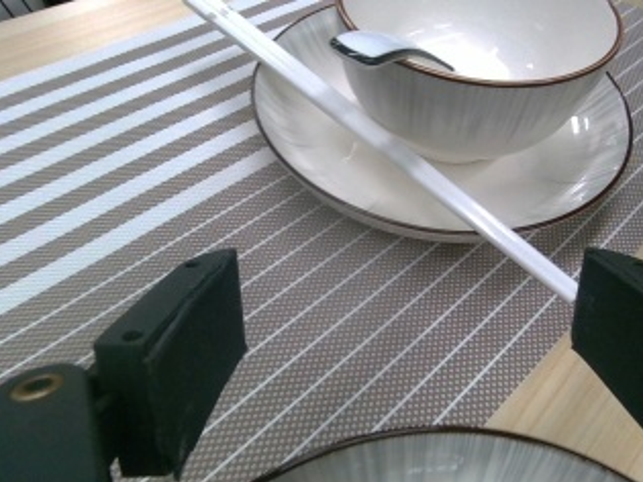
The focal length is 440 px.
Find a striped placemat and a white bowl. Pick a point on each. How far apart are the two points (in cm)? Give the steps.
Striped placemat: at (109, 172), depth ≈ 21.3 cm
White bowl: at (529, 52), depth ≈ 21.5 cm
Offset in the image plane ≈ 21.2 cm
Depth offset = 21.5 - 21.3 = 0.2 cm
Distance = √(offset in the image plane² + depth offset²) = √(21.2² + 0.2²) = 21.2 cm
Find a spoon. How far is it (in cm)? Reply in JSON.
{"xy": [372, 47], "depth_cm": 13.2}
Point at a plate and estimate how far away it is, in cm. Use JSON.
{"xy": [541, 182], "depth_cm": 21.1}
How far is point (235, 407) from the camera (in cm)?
15.4
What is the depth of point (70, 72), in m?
0.257
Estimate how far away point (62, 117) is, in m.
0.234
